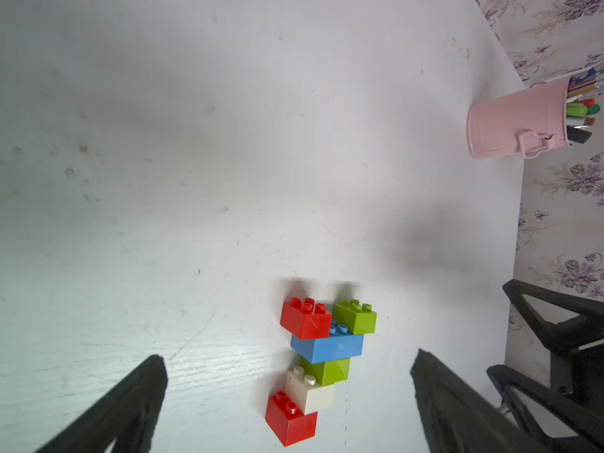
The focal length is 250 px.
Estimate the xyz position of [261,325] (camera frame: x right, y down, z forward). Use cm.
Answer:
(-3.5, 7.8, 21.5)

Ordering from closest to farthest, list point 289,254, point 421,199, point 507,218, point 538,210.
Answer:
point 289,254, point 421,199, point 507,218, point 538,210

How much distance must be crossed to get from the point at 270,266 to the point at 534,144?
434 mm

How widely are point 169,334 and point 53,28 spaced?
18.4 cm

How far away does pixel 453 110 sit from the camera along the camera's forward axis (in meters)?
0.40

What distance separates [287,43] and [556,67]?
684 millimetres

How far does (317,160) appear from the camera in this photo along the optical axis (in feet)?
0.80

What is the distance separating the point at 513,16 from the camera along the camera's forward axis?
1.595 feet

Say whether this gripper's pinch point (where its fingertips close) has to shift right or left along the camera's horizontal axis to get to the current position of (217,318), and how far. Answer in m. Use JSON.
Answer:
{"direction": "left", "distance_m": 0.061}

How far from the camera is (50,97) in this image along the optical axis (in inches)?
5.28

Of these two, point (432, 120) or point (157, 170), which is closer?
point (157, 170)

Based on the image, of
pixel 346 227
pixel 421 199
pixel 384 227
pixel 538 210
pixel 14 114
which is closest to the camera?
pixel 14 114

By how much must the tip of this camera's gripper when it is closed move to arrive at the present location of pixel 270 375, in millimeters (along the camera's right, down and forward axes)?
(-24, 74, 128)

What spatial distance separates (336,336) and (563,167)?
0.77 metres

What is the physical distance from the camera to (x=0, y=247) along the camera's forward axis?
12.4 cm

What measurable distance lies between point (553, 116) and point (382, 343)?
37.1 cm

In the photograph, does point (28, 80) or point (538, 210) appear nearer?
point (28, 80)

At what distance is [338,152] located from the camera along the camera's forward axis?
26.1cm

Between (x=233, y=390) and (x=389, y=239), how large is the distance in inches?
8.86

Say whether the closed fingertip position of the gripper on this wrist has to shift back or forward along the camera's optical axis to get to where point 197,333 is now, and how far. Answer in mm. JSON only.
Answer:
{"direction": "forward", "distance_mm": 88}

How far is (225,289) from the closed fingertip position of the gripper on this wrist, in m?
0.11

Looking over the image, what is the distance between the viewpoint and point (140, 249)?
16.0 cm

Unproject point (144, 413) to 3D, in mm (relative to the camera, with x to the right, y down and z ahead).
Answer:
(-51, 57, 81)

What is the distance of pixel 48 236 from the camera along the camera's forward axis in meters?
0.13

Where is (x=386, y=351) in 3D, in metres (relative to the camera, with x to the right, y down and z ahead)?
(0.104, 0.146, 0.322)

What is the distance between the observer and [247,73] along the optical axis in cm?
20.1
